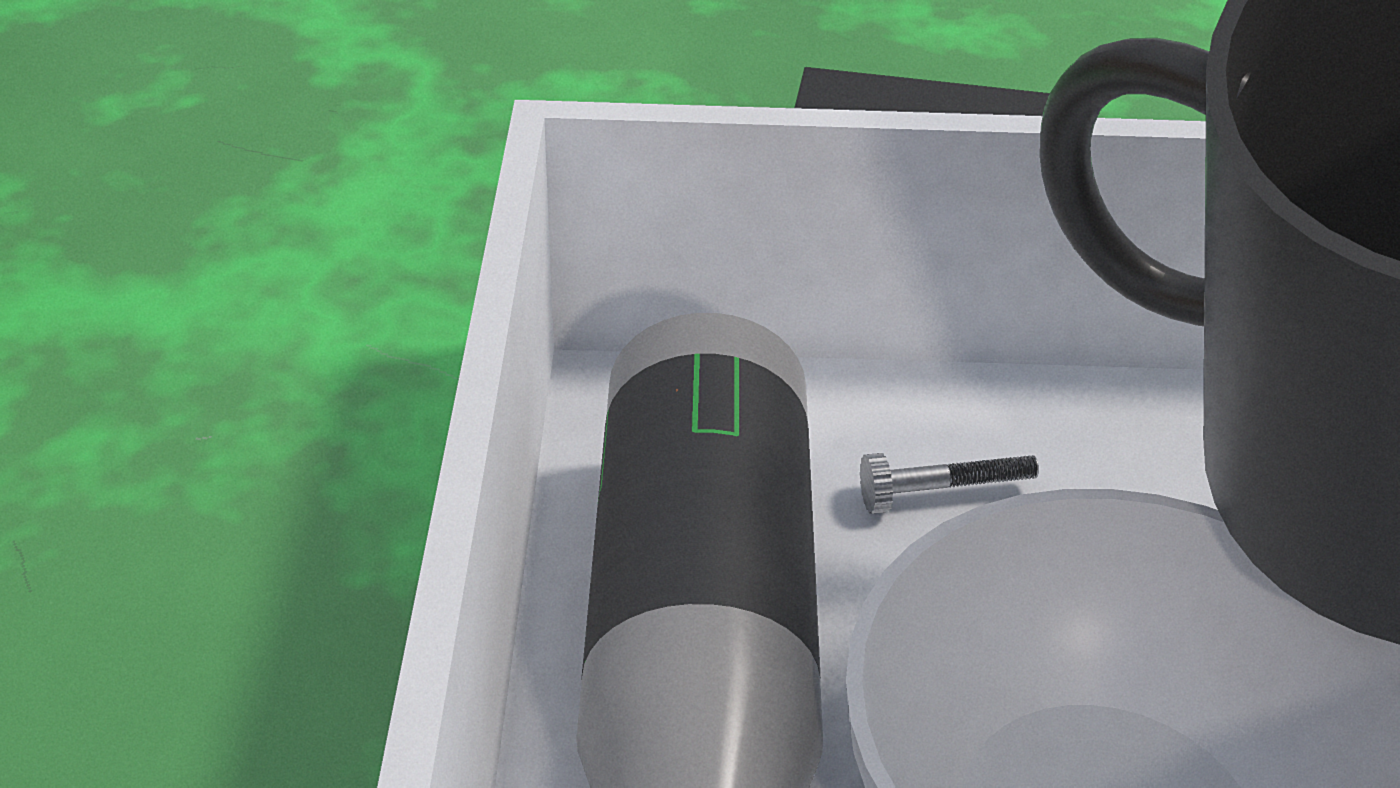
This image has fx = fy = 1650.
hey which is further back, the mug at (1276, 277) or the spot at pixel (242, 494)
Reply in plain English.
The spot at pixel (242, 494), by depth.
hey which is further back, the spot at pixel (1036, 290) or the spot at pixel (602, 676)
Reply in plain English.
The spot at pixel (1036, 290), by depth.
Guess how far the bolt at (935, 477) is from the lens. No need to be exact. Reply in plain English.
The camera is 40 centimeters from the bolt at (935, 477).
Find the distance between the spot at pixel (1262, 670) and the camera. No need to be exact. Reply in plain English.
About 34 centimeters.
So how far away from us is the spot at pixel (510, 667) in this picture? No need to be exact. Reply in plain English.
Close to 36 centimeters.
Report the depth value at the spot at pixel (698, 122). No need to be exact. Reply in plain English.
Roughly 40 centimeters.
